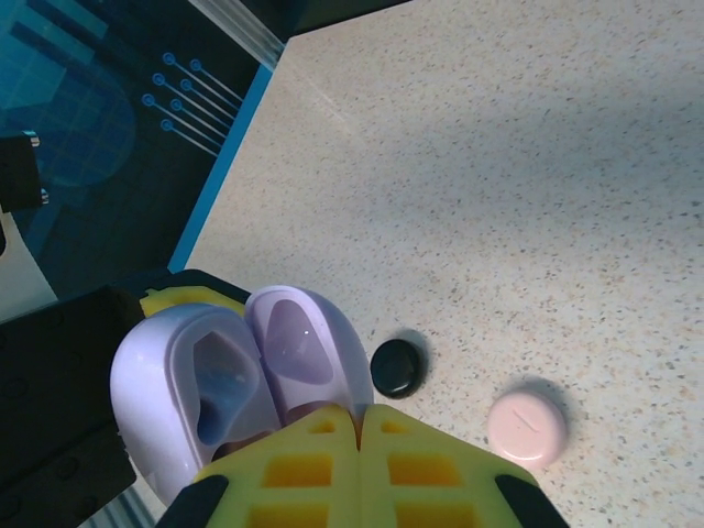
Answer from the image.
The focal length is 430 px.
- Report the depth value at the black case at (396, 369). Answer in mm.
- around 346 mm
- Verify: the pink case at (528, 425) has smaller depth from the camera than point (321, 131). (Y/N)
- Y
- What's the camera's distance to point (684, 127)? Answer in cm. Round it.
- around 29 cm
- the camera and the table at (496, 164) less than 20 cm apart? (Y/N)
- N
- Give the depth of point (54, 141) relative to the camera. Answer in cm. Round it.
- around 59 cm
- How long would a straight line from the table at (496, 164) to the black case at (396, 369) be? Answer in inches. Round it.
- around 8 in
